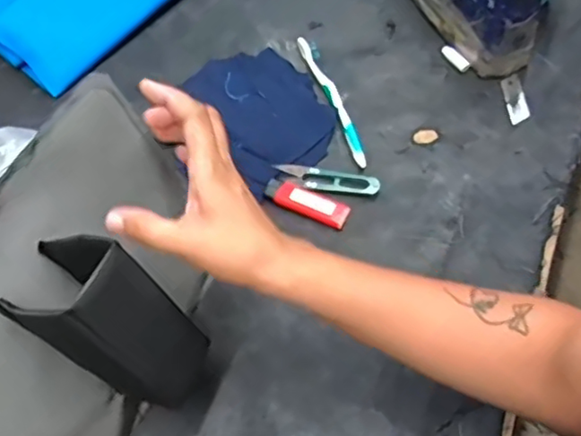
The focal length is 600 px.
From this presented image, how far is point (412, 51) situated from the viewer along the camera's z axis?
655mm

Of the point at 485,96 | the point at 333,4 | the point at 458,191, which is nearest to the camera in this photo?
the point at 458,191

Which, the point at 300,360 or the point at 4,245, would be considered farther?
the point at 300,360

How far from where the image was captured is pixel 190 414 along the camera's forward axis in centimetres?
47.5

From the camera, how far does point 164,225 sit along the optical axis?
0.368m

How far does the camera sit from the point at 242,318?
0.508 m

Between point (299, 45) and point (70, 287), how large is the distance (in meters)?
0.395

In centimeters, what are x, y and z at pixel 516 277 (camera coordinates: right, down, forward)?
(19.5, 5.1, 51.9)

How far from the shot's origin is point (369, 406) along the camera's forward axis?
47.2 cm

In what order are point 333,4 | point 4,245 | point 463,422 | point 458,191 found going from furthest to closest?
point 333,4
point 458,191
point 463,422
point 4,245

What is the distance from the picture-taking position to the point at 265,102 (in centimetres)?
62.2

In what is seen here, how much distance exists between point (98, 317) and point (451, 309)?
21.6 cm

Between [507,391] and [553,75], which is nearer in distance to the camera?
[507,391]

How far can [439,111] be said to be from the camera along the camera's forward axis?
615 millimetres

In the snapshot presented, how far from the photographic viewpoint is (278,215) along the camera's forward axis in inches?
21.98

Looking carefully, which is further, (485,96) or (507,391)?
(485,96)

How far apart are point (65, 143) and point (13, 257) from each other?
0.077 m

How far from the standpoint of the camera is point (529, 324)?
1.230 feet

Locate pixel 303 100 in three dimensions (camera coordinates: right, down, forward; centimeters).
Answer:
(1.3, -12.1, 62.5)

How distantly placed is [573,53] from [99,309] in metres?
0.568

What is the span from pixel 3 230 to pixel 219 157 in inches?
5.29

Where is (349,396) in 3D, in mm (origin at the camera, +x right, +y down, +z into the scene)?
(47, 142, 477)

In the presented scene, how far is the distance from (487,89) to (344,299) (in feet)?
1.145
